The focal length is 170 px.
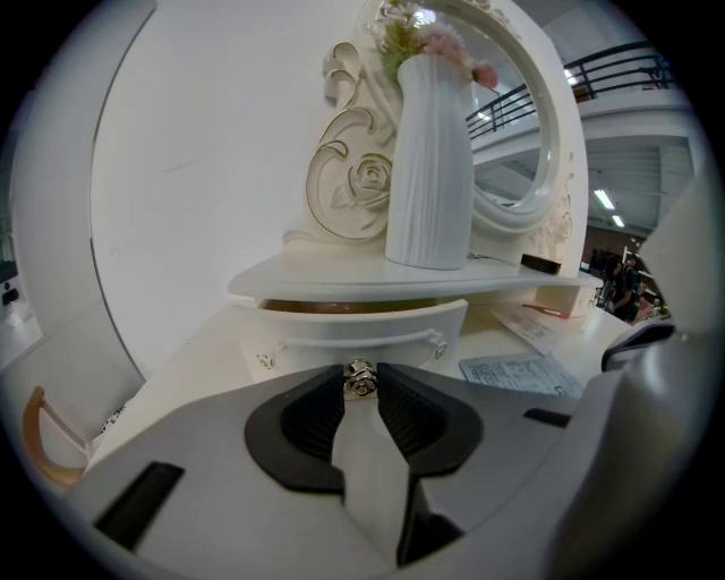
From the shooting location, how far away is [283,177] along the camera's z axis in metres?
0.186

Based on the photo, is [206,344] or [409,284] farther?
[206,344]

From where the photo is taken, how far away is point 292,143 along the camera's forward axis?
0.172 metres

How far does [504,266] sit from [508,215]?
0.344ft

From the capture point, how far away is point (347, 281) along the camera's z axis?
10.8 cm

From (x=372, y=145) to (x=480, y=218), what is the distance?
0.193 metres

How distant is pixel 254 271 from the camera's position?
13.2 centimetres

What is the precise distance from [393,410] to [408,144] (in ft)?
0.690

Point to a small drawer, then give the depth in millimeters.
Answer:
(360, 332), 101 millimeters

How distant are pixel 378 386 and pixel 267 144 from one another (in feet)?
0.962

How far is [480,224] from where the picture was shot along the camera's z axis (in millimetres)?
232

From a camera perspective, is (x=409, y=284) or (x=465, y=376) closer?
(x=409, y=284)

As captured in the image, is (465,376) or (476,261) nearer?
(465,376)

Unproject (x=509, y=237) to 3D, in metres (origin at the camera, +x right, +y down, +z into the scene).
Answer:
(0.271, -0.090, 0.249)

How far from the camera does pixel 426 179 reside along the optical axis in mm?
128

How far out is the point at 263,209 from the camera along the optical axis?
198 mm

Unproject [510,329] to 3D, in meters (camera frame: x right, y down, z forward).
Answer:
(0.213, 0.061, 0.195)

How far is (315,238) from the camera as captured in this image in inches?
8.47
